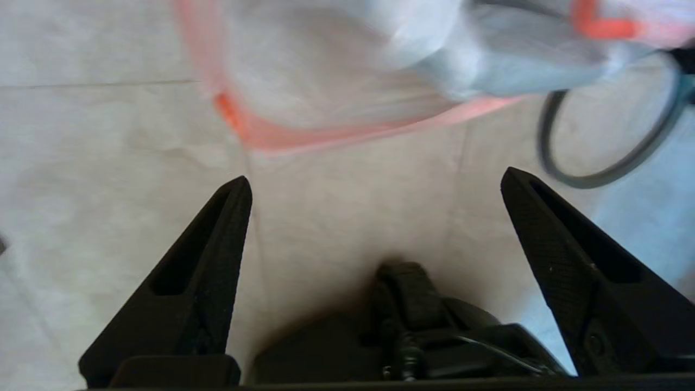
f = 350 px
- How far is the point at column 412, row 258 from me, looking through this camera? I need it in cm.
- 57.0 centimetres
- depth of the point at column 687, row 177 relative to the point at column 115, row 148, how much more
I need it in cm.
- 29.4 centimetres
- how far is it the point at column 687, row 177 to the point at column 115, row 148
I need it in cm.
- 95.9 centimetres
